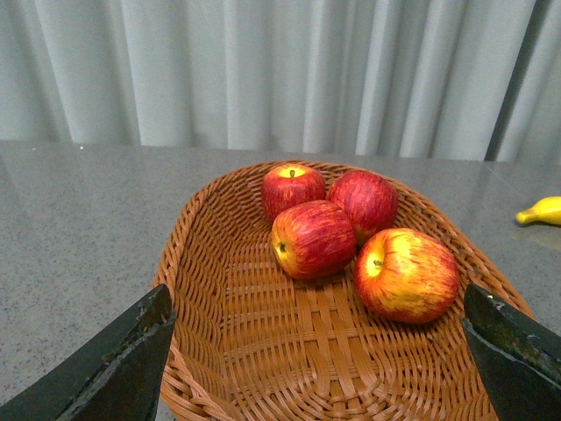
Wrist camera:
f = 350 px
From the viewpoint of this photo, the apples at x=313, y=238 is 27.6 centimeters away.
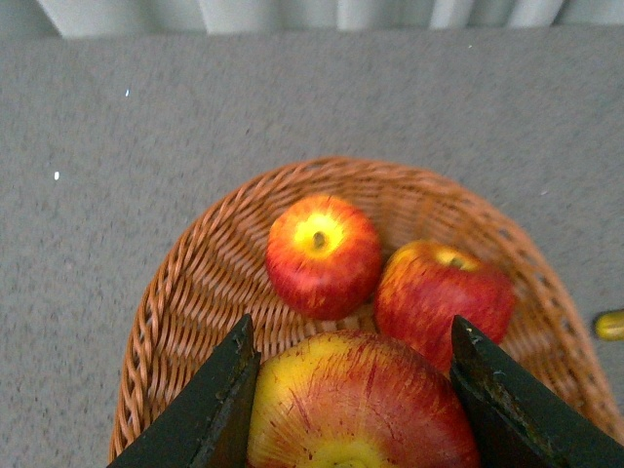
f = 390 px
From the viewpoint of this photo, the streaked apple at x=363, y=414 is 7.8 centimeters away.
